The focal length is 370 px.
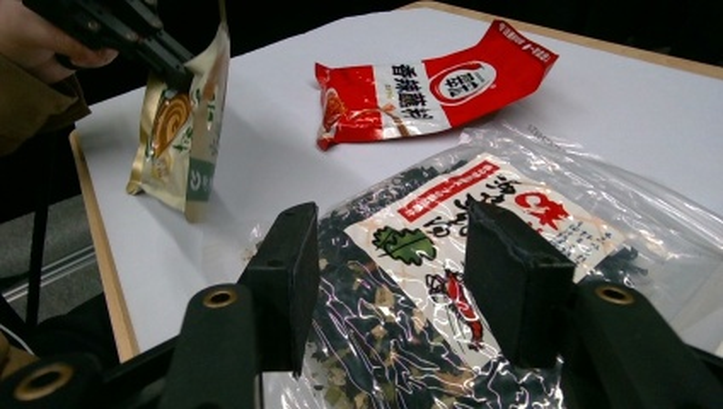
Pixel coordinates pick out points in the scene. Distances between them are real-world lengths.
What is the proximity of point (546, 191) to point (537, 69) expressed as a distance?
0.134 metres

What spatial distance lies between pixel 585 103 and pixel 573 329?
13.10 inches

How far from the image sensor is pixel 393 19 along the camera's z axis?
0.553 m

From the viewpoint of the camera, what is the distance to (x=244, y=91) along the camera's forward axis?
0.425 m

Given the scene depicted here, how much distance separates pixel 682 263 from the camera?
8.04 inches

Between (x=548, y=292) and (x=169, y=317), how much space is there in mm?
214

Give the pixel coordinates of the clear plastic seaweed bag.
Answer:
[384,295]

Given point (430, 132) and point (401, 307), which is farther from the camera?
point (430, 132)

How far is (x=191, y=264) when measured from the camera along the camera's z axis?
24.5cm

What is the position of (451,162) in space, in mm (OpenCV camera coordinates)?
(63, -29, 257)

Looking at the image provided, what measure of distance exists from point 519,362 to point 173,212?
0.276 meters

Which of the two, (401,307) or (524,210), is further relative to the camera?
(524,210)

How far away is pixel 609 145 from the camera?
0.287 metres

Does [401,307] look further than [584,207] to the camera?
No

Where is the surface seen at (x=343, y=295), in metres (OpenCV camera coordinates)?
(-0.009, 0.045, 0.183)

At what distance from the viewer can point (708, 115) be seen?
30.2cm

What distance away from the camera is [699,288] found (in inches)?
7.58

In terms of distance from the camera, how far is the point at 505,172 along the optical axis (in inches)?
9.51
